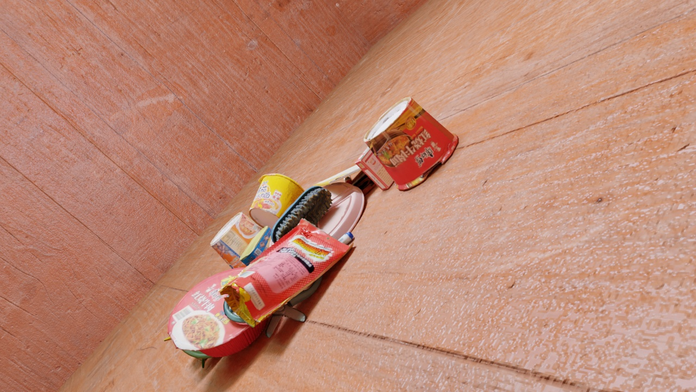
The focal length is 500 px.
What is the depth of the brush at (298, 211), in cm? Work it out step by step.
Edge pixels: (327, 189), (275, 242)
Actual size parallel to the image plane ≈ 14.1 cm
Size in the image = √((327 − 275)² + (242 − 189)²) = 74 px
Distance from the camera = focal length × actual size ÷ size in the image = 500 × 14.1 ÷ 74 = 95.3 cm
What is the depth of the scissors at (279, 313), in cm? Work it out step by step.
Edge pixels: (223, 307), (321, 282)
Actual size parallel to the image plane ≈ 16.8 cm
Size in the image = √((321 − 223)² + (307 − 282)²) = 101 px
Distance from the camera = focal length × actual size ÷ size in the image = 500 × 16.8 ÷ 101 = 83.2 cm
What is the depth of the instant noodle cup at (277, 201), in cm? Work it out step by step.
Edge pixels: (290, 177), (253, 220)
Actual size parallel to the image plane ≈ 15.1 cm
Size in the image = √((290 − 253)² + (220 − 177)²) = 57 px
Distance from the camera = focal length × actual size ÷ size in the image = 500 × 15.1 ÷ 57 = 132.5 cm
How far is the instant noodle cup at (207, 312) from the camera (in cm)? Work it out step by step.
Edge pixels: (243, 268), (177, 348)
Actual size parallel to the image plane ≈ 18.2 cm
Size in the image = √((243 − 177)² + (348 − 268)²) = 104 px
Distance from the camera = focal length × actual size ÷ size in the image = 500 × 18.2 ÷ 104 = 87.5 cm
